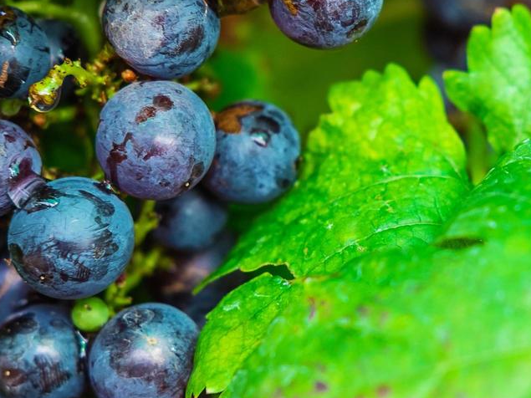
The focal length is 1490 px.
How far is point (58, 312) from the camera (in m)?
0.18
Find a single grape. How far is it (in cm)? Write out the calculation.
Location: (70, 238)
Edges: (14, 263), (130, 212)
Span in the image = √((130 - 14)² + (263 - 212)²) = 127 px
Actual span ≈ 1.4 cm
Depth = focal length × actual span / span in the image = 1490 × 1.4 / 127 = 16.4 cm
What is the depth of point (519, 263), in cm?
15.4
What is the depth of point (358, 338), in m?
0.15
